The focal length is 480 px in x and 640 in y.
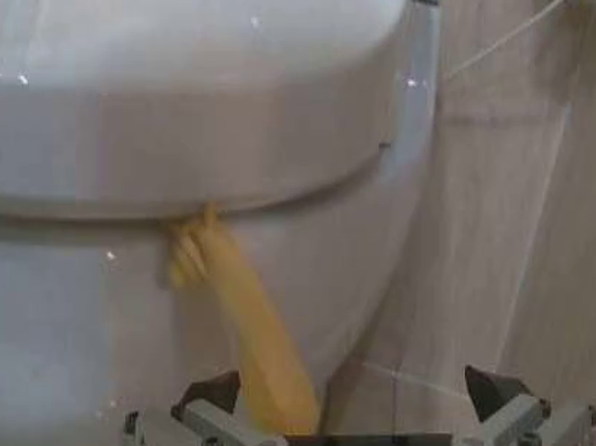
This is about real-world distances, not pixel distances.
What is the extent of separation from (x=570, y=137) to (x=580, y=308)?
237 millimetres

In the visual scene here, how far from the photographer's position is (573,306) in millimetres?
524

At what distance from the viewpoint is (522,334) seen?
0.663 metres

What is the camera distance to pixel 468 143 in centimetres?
72.3

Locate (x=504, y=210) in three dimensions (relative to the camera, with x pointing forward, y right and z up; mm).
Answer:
(713, 325, 15)

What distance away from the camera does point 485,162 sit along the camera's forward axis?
28.21 inches

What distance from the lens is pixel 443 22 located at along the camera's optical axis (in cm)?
75.7

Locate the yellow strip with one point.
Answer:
(246, 327)

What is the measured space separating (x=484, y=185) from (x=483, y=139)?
0.055m

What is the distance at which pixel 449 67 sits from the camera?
29.61 inches

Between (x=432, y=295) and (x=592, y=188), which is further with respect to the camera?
(x=432, y=295)

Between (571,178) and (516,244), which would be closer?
(571,178)

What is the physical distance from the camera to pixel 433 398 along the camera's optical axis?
0.762 metres

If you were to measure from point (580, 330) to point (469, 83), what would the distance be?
342 millimetres

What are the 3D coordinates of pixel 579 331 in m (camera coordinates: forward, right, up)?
(0.498, 0.315, -0.091)

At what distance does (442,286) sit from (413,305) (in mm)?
54

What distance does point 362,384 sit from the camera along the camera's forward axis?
2.625 feet

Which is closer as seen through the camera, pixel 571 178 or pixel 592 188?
pixel 592 188
